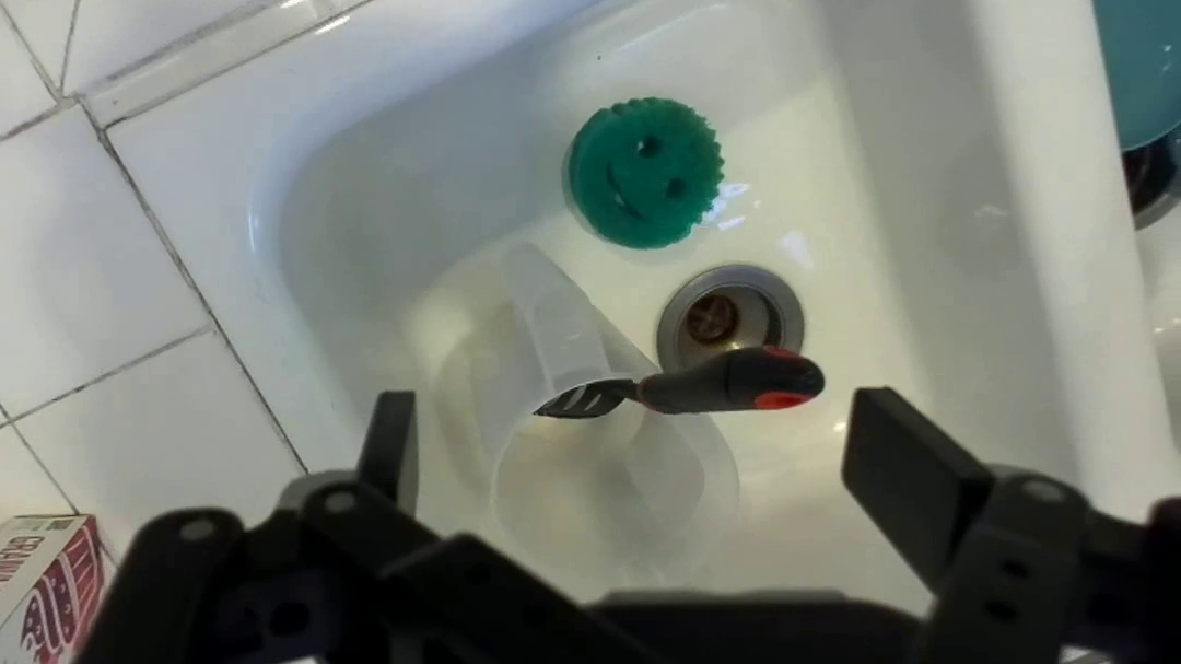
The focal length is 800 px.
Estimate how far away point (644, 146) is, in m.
0.524
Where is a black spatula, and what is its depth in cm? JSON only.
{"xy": [723, 381], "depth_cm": 29.4}
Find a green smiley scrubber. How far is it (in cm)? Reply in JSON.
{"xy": [646, 174], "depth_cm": 52.1}
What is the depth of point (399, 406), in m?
0.149
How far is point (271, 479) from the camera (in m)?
0.403
